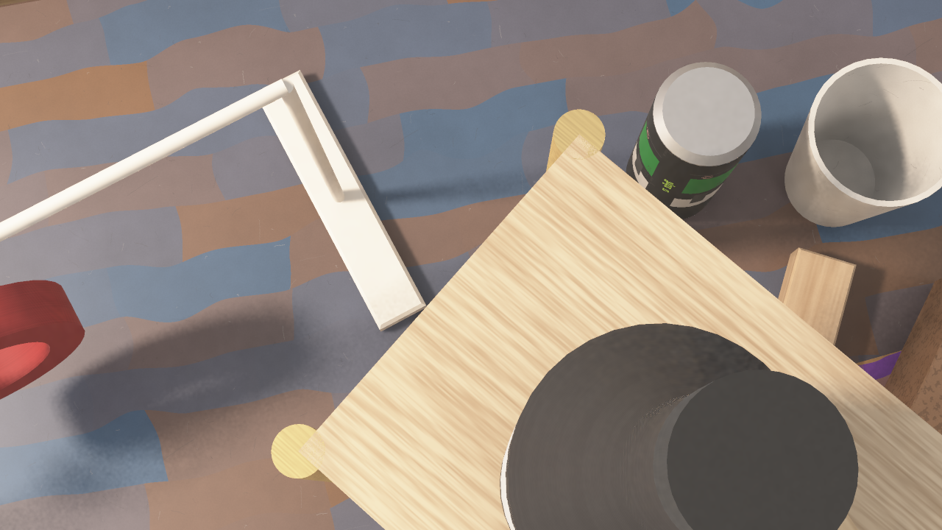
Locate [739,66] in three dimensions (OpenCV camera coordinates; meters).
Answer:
(0.161, -0.119, 0.772)

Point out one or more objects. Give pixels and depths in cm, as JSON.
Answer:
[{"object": "cup", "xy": [868, 143], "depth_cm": 74.7}]

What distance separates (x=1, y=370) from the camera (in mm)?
672

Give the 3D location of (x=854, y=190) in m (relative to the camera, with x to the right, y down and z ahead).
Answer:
(0.224, -0.044, 0.754)

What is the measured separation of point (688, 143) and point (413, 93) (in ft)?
0.677

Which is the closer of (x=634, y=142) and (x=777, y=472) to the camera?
(x=777, y=472)

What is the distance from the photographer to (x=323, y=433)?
50.3 cm

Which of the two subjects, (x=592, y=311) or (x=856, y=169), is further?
(x=856, y=169)

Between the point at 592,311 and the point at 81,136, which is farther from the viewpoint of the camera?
the point at 81,136

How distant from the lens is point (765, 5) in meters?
0.779

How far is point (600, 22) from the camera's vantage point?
30.64 inches

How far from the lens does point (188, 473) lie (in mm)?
733

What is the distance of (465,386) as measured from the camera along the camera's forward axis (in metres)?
0.506

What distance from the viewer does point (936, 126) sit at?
0.676 metres

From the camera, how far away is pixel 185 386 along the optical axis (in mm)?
742

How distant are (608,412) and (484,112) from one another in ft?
1.656

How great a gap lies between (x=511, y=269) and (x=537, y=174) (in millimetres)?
255

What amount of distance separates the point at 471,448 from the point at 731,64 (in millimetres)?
366
